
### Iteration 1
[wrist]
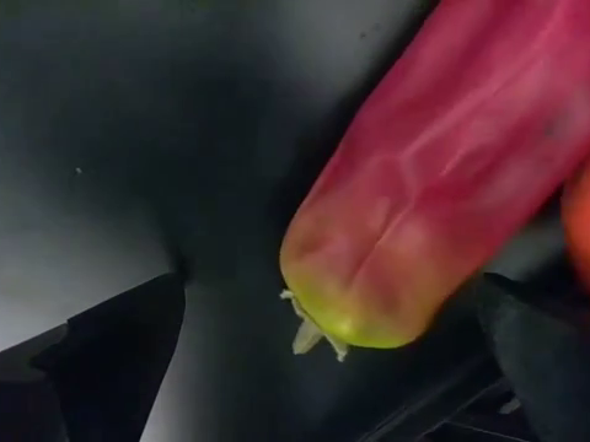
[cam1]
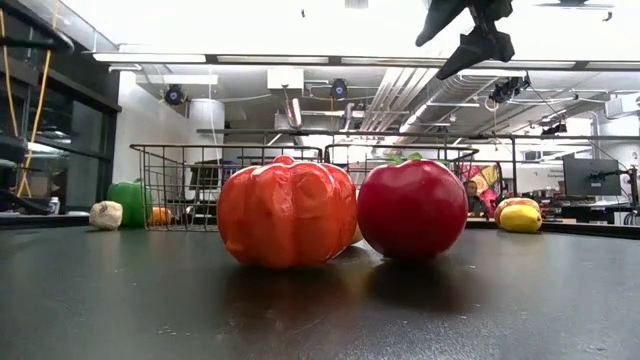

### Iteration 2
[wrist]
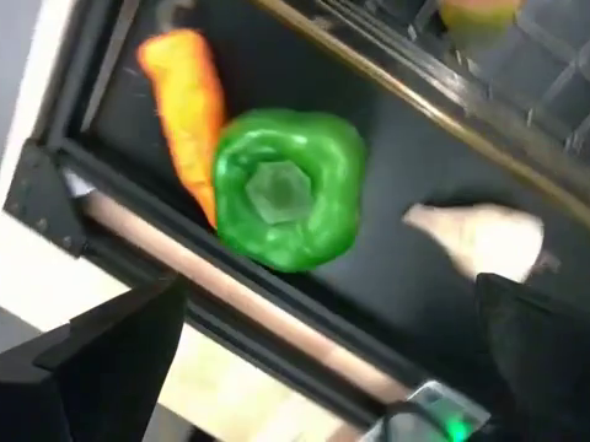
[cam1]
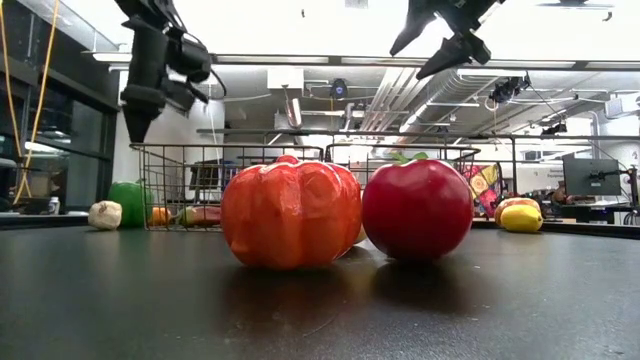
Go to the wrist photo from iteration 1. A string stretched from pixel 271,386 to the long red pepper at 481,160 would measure 0.10m.
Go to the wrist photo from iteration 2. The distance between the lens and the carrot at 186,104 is 0.21m.

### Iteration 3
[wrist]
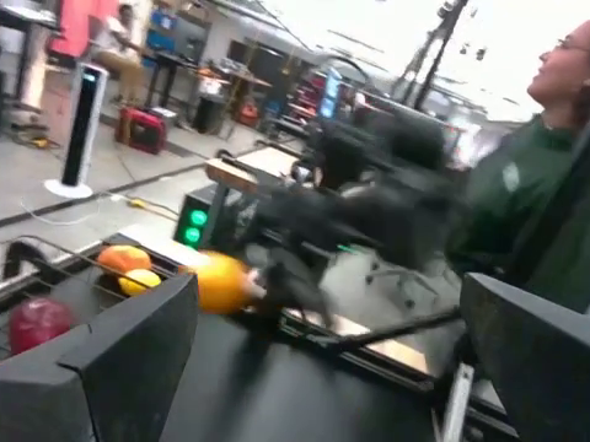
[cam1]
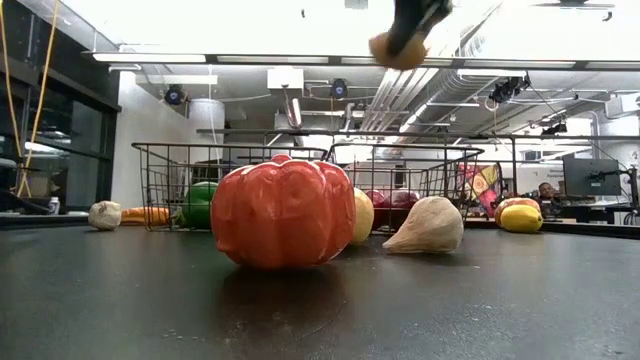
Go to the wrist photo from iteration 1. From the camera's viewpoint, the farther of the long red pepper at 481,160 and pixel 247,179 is pixel 247,179.
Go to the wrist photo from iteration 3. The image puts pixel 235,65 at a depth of 5.23m.
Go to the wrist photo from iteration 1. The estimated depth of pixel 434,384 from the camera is 0.15m.
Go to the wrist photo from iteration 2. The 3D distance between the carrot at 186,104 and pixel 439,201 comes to 0.15m.
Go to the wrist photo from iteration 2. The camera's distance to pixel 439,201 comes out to 0.23m.
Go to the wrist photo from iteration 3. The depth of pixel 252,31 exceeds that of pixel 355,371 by 4.30m.
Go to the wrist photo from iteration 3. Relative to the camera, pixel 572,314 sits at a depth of 0.08m.
